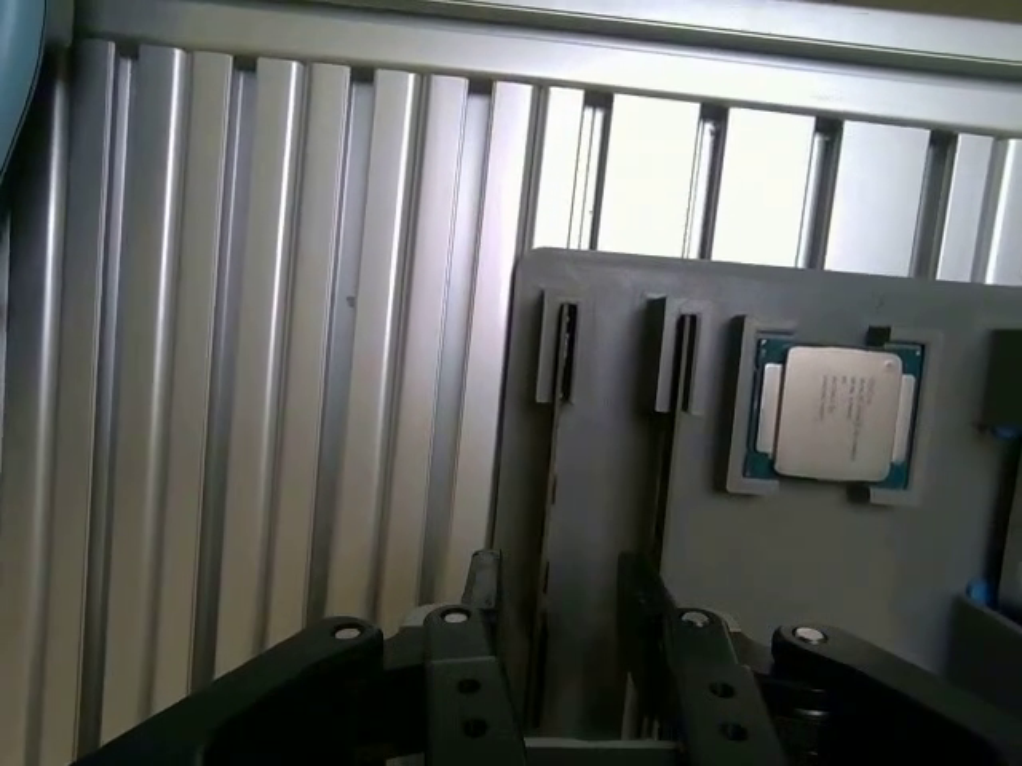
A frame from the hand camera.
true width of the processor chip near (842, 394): 1.6 inches
